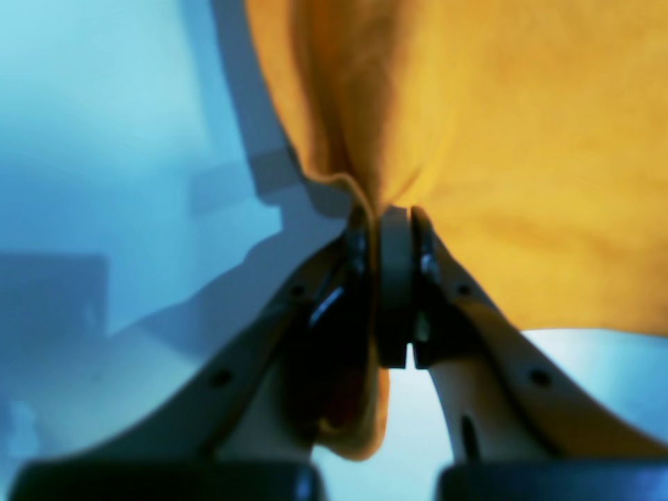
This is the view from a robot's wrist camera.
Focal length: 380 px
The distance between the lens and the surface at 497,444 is 61 mm.
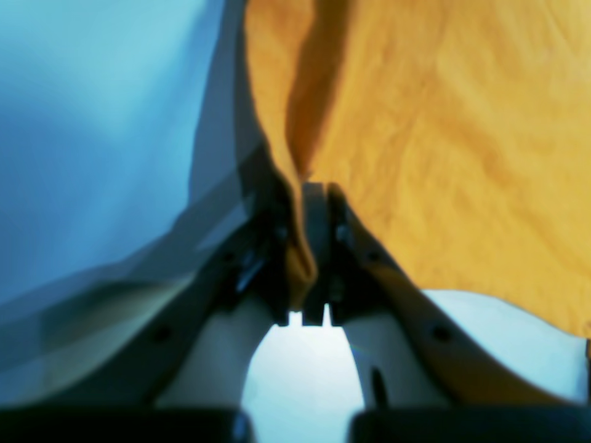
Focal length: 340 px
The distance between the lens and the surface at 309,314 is 98 mm.
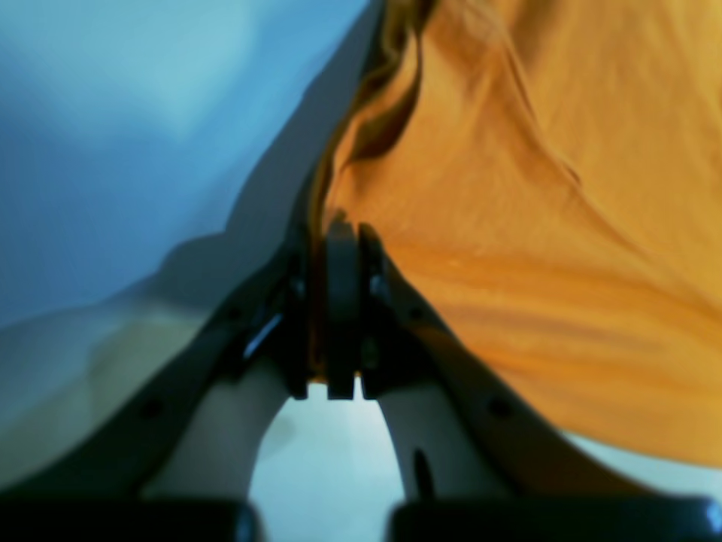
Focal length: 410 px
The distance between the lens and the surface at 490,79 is 150 mm.
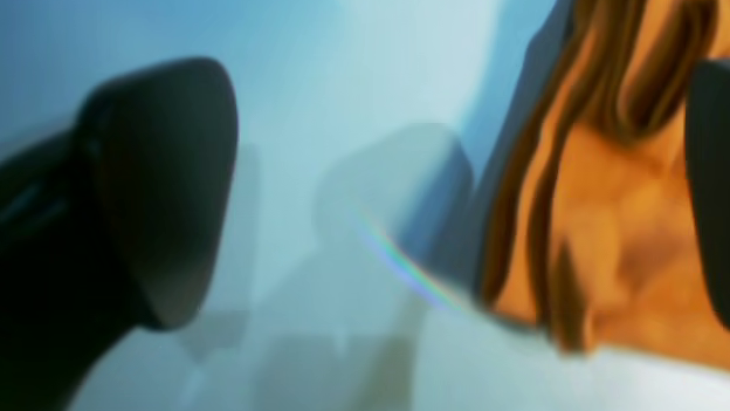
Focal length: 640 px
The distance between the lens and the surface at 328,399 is 173 mm.
